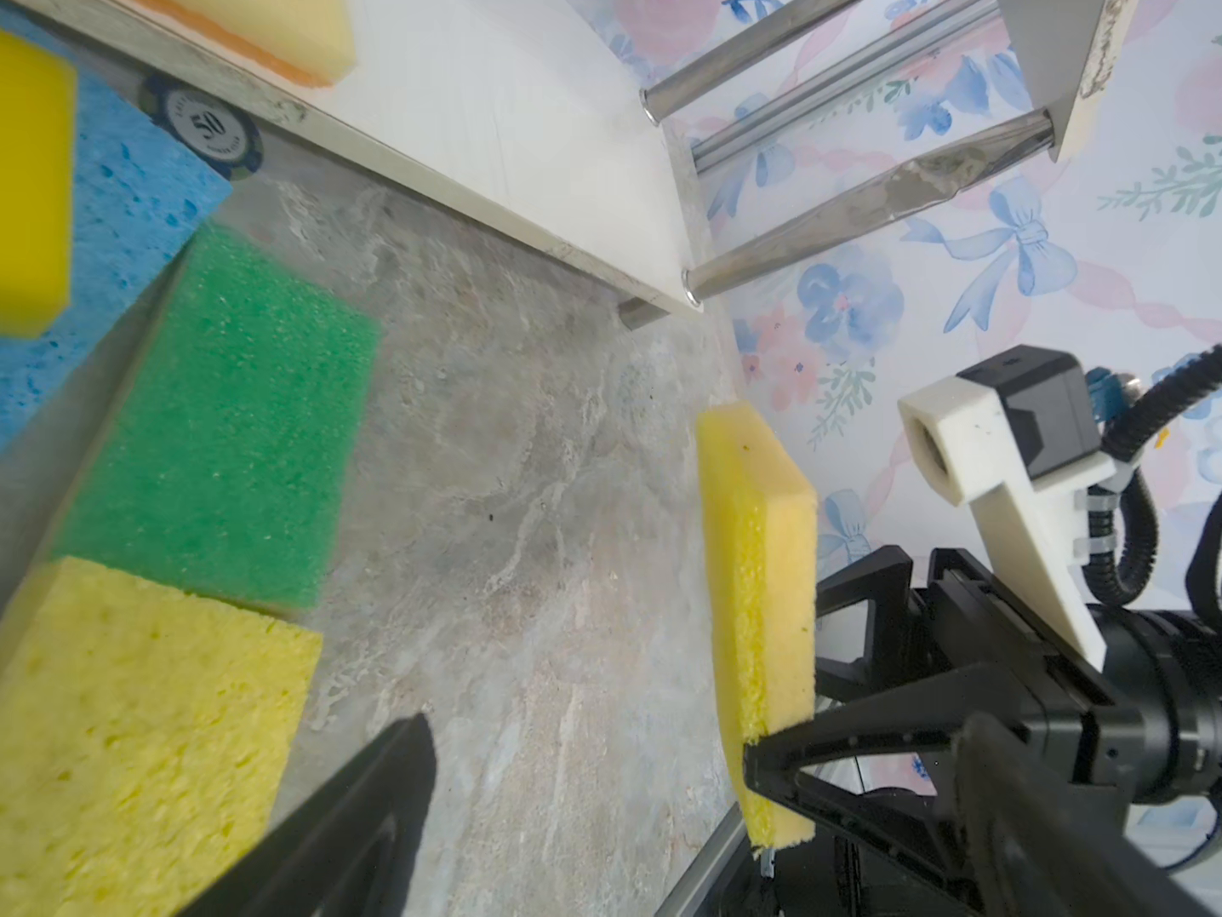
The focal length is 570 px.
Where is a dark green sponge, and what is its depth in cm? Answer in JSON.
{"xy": [209, 493], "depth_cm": 18.1}
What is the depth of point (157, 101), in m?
0.21
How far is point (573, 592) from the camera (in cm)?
34.9
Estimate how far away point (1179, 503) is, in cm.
60.2
